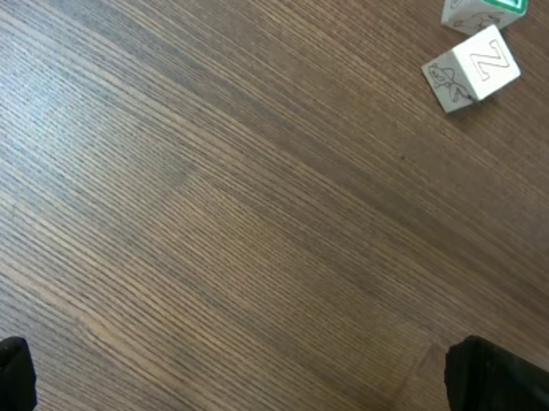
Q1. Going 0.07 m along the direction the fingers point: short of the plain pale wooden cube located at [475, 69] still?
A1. yes

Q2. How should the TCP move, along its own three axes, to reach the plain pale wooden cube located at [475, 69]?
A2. Go 0.12 m right, 0.04 m up and 0.16 m forward.

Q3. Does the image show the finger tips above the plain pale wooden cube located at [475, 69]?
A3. No.

